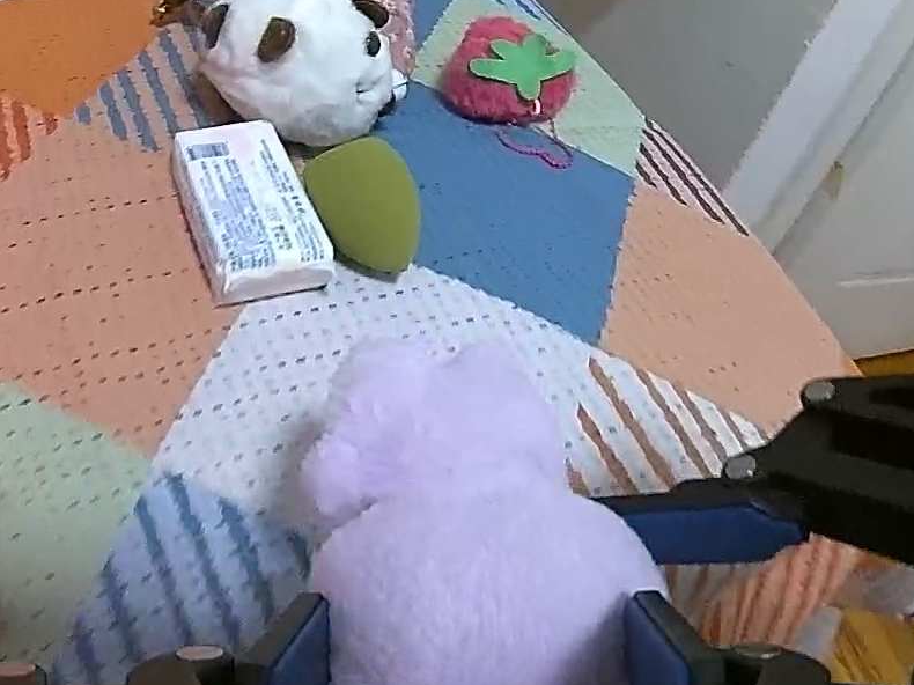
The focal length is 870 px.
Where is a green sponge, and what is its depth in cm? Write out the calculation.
Location: (365, 211)
Edge pixels: (340, 144), (401, 272)
Apparent size = √((401 − 340)² + (272 − 144)²) = 142 px
Actual size ≈ 5.4 cm
Depth = focal length × actual size ÷ apparent size = 870 × 5.4 ÷ 142 = 33.1 cm
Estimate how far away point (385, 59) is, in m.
0.328
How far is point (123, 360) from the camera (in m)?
0.270
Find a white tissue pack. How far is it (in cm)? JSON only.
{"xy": [255, 211], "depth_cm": 29.3}
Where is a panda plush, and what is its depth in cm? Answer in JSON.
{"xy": [301, 49], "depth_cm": 29.9}
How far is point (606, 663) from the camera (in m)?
0.150
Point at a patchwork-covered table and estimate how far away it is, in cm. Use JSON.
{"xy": [93, 303], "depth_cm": 27.9}
